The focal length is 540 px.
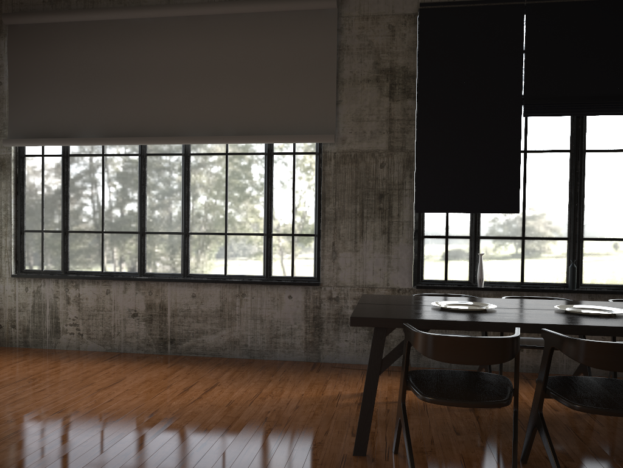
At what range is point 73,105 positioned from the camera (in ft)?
23.5

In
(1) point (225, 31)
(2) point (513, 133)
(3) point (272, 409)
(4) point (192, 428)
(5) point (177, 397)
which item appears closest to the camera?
(4) point (192, 428)

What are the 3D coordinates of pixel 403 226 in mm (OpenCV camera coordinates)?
(1127, -306, 6592)

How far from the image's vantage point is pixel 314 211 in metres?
6.86

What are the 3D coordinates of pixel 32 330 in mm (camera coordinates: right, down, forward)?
(-3812, 1080, 7369)

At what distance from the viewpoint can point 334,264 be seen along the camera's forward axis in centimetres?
673

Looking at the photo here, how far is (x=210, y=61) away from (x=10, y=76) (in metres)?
2.81

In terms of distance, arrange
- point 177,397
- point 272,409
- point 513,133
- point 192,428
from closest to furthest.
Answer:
1. point 192,428
2. point 272,409
3. point 177,397
4. point 513,133

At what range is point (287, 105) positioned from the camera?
6.74 metres

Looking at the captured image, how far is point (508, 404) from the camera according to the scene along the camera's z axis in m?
3.34

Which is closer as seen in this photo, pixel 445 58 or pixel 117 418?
pixel 117 418

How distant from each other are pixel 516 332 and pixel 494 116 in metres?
3.79

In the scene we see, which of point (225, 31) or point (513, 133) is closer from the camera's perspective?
point (513, 133)

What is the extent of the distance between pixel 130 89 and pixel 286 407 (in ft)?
15.2

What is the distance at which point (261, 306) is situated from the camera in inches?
271

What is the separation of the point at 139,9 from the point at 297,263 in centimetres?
381

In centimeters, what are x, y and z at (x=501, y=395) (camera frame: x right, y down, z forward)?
(122, 92, 345)

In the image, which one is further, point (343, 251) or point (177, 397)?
point (343, 251)

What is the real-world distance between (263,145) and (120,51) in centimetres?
224

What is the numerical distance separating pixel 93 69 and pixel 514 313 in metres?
6.06

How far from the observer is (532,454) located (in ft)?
13.0

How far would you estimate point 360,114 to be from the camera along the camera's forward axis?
6.64 meters

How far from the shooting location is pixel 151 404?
16.4 ft
